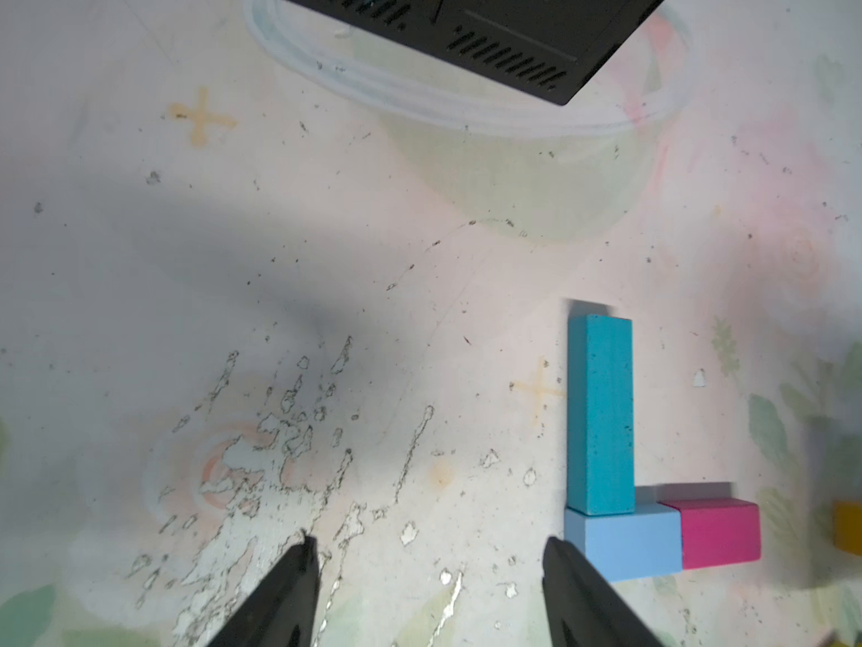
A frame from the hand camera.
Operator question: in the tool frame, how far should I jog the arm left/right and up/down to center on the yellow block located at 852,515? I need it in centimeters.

It's 27.0cm right and 12.1cm down.

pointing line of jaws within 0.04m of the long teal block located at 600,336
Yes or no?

No.

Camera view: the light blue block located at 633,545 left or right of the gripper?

Right for the light blue block located at 633,545.

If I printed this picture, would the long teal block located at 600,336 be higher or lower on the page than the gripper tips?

The long teal block located at 600,336 is higher in the picture.

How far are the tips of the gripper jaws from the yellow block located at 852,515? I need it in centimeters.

That's about 31.2cm.

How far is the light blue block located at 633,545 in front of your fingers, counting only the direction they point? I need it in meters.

0.051m.

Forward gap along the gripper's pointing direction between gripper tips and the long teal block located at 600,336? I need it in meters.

Around 0.099m to go.

